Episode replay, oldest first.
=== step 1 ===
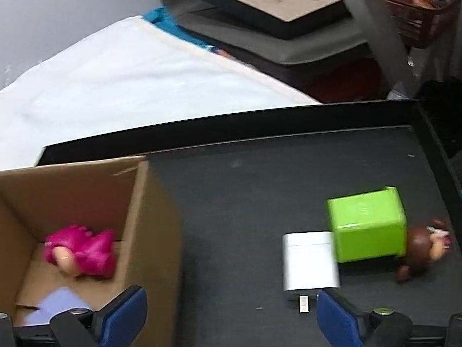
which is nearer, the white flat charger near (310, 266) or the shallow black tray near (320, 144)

white flat charger

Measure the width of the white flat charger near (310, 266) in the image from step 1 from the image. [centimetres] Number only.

3.9

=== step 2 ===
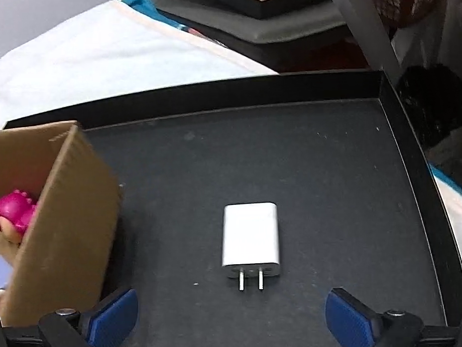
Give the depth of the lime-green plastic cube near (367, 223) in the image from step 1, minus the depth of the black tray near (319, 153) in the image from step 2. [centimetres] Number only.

-6.0

